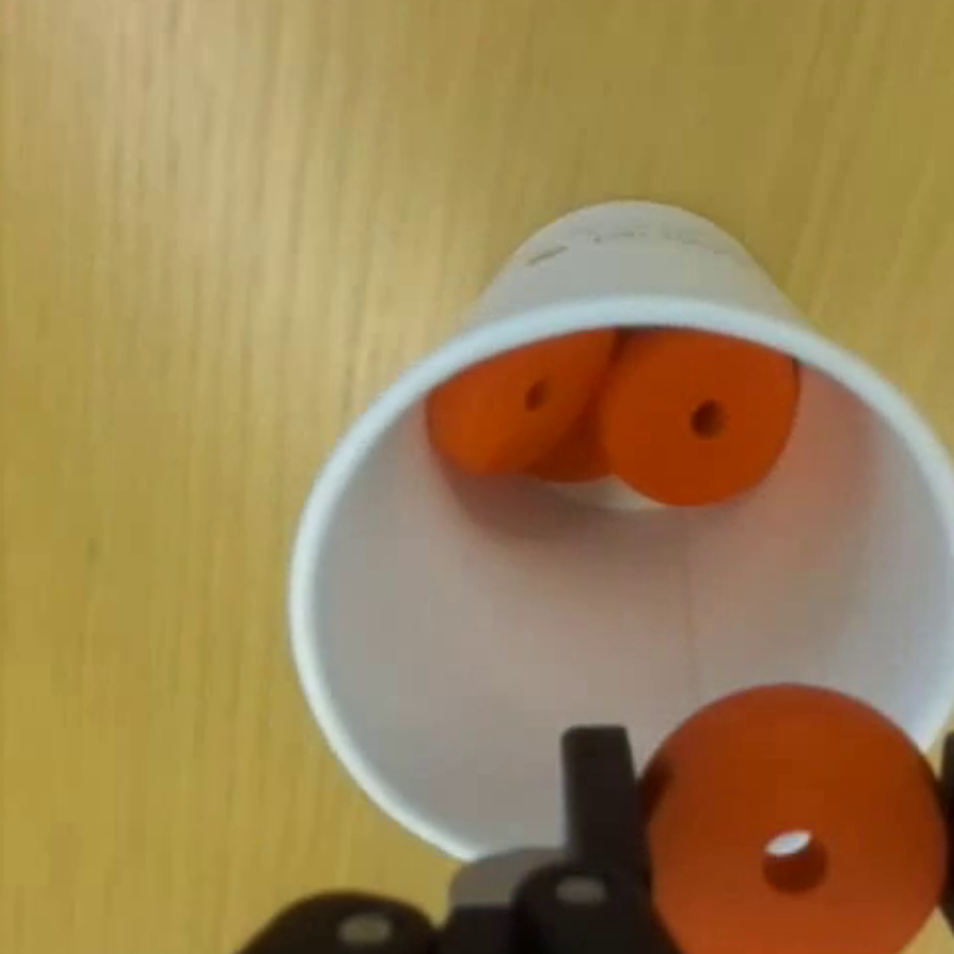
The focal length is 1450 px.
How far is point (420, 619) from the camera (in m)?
0.221
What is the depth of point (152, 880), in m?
0.359
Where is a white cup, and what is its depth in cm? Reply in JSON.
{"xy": [511, 613], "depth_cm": 24.3}
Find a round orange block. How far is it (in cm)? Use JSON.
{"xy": [791, 781], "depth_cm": 15.8}
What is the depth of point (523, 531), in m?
0.265
